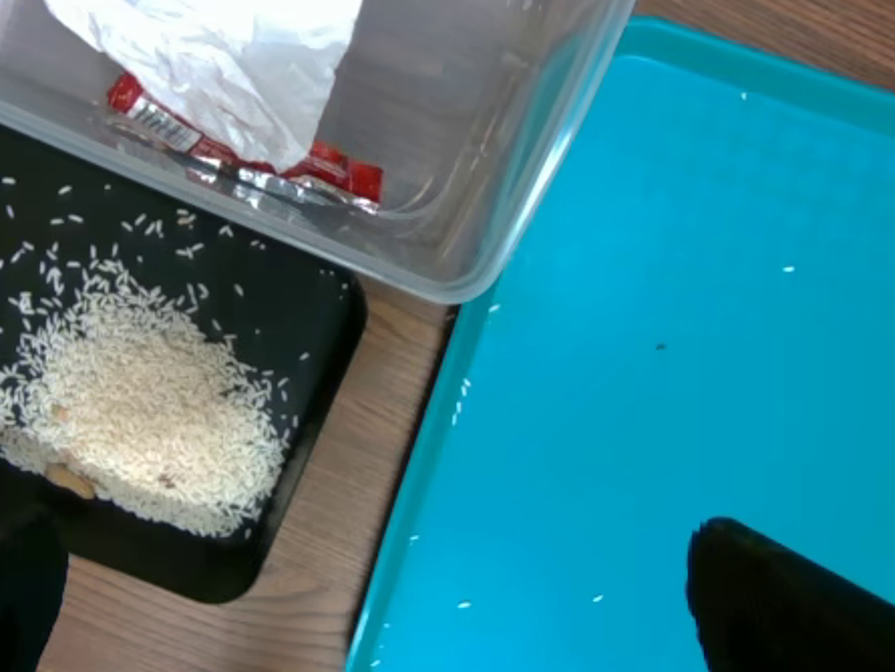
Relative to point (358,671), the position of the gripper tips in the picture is higher.
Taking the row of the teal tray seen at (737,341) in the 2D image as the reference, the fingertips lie below it.
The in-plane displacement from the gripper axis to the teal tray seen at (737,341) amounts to 187 millimeters right and 91 millimeters down.
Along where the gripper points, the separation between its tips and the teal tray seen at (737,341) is 228 millimeters.
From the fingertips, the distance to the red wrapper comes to 213 millimeters.
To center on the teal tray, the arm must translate right.
